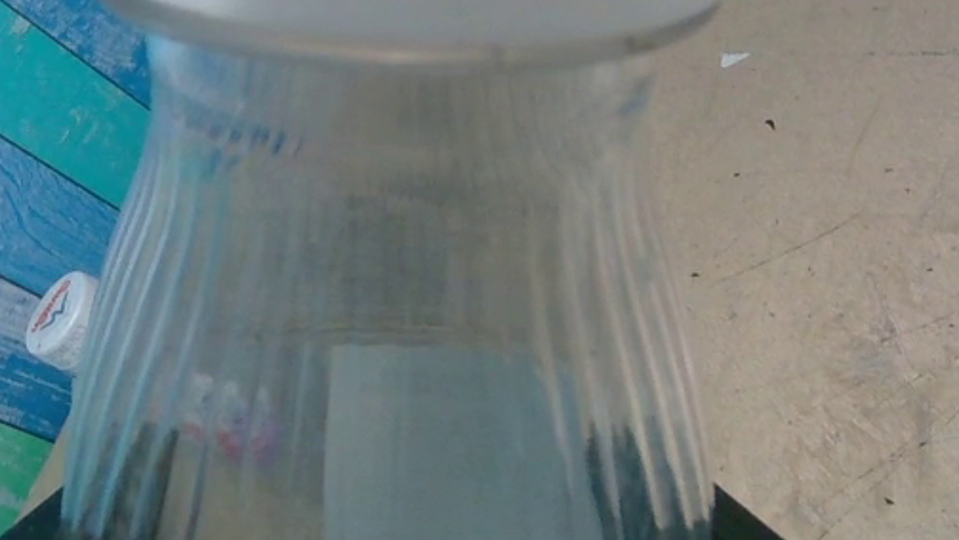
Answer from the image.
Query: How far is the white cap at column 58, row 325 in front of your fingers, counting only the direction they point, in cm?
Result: Close to 12.9 cm.
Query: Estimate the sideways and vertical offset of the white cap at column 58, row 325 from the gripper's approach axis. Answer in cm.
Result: It's 10.8 cm to the left and 7.4 cm down.
